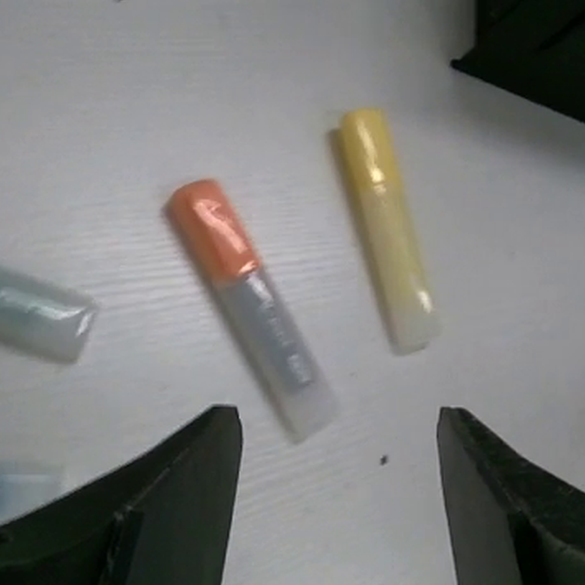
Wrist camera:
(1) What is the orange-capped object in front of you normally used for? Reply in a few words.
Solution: Writing or drawing
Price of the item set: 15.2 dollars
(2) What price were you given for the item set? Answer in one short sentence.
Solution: The item set is priced at 15.2 dollars.
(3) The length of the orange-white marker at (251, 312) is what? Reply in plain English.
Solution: around 5 inches
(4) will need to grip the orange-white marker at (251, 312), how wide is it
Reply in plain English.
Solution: Probably around 1 inch.
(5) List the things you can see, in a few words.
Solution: Orange-capped marker, yellow-capped marker, two partly visible pale objects, black object, gripper fingers
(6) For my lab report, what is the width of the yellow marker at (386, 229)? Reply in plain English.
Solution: Just about 1 inch.
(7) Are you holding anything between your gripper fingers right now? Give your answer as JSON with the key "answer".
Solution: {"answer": "no"}
